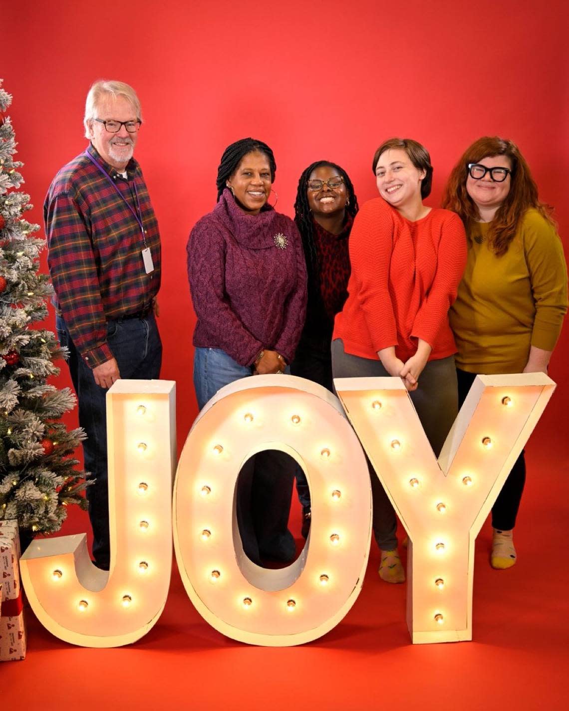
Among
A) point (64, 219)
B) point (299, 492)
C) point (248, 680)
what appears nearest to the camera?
point (248, 680)

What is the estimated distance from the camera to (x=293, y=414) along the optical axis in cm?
235

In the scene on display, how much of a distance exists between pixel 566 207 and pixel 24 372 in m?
2.83

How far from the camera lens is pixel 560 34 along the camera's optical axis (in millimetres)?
3697

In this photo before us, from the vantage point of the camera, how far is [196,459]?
2.35 m

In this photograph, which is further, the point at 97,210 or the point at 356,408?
the point at 97,210

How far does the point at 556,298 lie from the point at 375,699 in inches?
62.3

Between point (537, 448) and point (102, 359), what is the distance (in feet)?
8.35

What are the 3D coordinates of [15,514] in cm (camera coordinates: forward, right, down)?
(255, -91, 54)

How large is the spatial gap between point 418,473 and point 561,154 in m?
2.24

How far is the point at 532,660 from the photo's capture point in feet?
7.79

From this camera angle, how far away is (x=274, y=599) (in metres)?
2.43

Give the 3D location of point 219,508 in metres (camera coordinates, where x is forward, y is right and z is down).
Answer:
(2.38, -0.21, 0.48)

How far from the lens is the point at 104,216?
9.16 feet

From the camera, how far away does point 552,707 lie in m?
2.16

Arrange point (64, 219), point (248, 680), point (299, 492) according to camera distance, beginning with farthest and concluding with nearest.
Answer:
point (299, 492) → point (64, 219) → point (248, 680)

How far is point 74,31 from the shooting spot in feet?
12.0

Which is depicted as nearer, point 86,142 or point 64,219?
point 64,219

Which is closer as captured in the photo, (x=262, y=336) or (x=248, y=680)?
(x=248, y=680)

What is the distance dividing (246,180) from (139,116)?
1.71 ft

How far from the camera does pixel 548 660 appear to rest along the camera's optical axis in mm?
2373

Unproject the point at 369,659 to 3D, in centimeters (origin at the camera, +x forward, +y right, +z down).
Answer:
(239, 27, 97)

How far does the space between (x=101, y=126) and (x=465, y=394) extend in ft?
5.76
